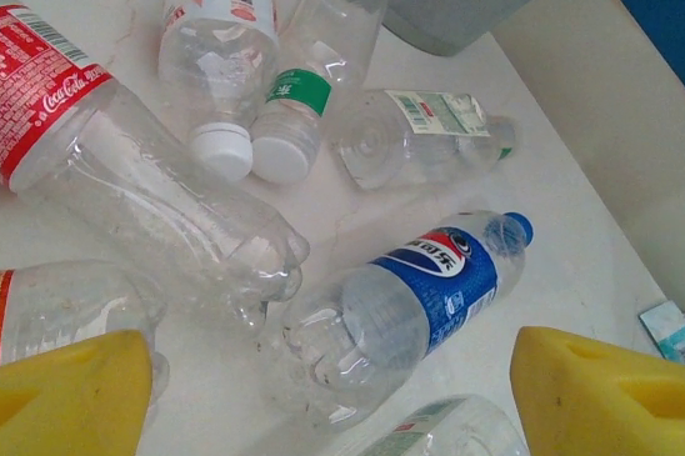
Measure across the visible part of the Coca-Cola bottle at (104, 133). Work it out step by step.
Real size ≈ 5.3 cm
Opposite edges: (57, 200), (132, 94)
Size in the image = √((132 - 57)² + (200 - 94)²) = 130 px
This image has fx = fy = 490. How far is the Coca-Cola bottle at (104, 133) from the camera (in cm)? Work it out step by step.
Distance = focal length × real size / size in the image = 490 × 5.3 / 130 = 20.0 cm
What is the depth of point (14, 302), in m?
0.140
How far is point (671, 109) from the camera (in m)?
0.576
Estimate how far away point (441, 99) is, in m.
0.358
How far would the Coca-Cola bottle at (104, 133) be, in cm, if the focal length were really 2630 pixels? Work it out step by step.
Distance = focal length × real size / size in the image = 2630 × 5.3 / 130 = 107.2 cm
